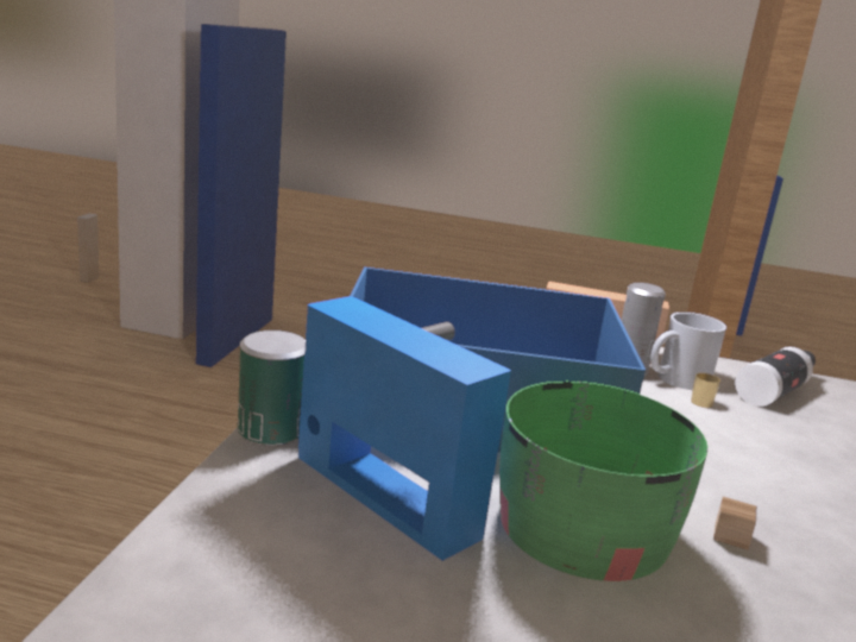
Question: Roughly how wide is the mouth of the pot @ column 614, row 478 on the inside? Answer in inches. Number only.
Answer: 7.3

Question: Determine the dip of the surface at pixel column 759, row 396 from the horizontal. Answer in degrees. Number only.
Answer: 90

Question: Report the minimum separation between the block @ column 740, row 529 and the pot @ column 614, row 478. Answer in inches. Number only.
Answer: 1.6

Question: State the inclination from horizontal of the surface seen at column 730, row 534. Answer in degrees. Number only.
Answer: 90

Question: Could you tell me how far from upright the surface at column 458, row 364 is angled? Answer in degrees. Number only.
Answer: 90

